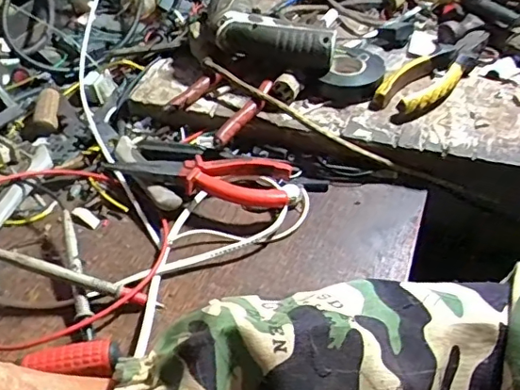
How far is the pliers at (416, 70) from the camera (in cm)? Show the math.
Edges: (369, 108), (489, 36)
Actual span across the line of sight ≈ 14.0 cm
Span in the image = √((489 - 369)² + (108 - 36)²) = 140 px
Focal length ≈ 560 px
Depth = focal length × actual span / span in the image = 560 × 14.0 / 140 = 56.0 cm
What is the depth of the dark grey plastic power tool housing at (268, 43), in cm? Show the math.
Edges: (215, 31), (333, 56)
Actual span across the line of sight ≈ 11.6 cm
Span in the image = √((333 - 215)² + (56 - 31)²) = 121 px
Depth = focal length × actual span / span in the image = 560 × 11.6 / 121 = 53.7 cm
